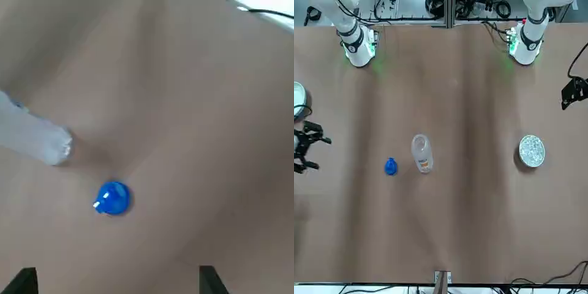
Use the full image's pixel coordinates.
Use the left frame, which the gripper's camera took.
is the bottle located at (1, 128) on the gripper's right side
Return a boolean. false
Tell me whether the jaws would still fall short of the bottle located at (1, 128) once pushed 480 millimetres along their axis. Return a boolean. false
